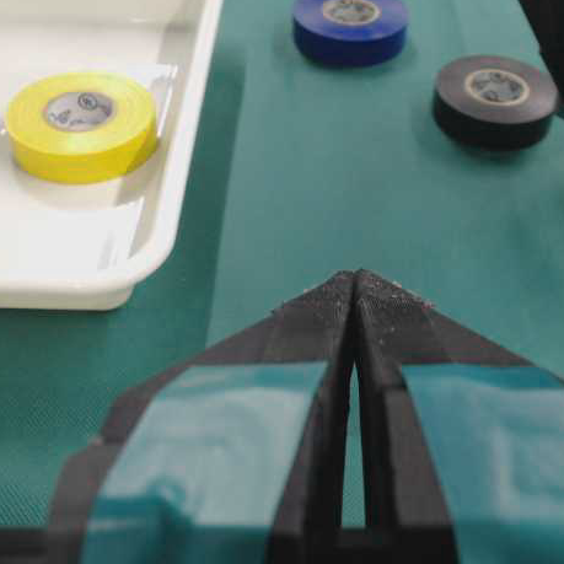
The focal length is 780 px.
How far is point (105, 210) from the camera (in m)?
0.389
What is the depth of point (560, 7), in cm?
31.0
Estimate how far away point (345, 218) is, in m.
0.394
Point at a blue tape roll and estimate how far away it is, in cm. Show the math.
Location: (347, 23)
Endpoints: (294, 25), (407, 25)
Apparent size = 407 - 294 = 113 px
Physical size ≈ 7.2 cm
Distance from the camera = focal length × physical size / apparent size = 780 × 7.2 / 113 = 49.7 cm
